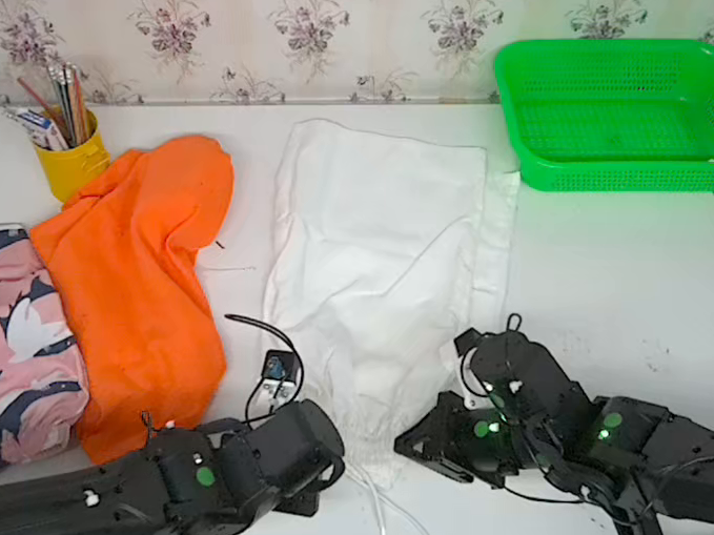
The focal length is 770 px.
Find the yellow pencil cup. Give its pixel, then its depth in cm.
(69, 170), 105.4 cm
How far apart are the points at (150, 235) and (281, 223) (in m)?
0.18
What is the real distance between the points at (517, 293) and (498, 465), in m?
0.34
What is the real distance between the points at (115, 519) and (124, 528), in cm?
0.9
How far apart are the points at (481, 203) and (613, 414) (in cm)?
49.1
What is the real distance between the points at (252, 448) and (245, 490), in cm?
3.2
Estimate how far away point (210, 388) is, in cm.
91.9
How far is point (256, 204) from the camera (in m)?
1.10
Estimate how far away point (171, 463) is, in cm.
58.6
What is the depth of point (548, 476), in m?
0.63
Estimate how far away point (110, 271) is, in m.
0.98
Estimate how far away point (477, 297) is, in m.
0.99
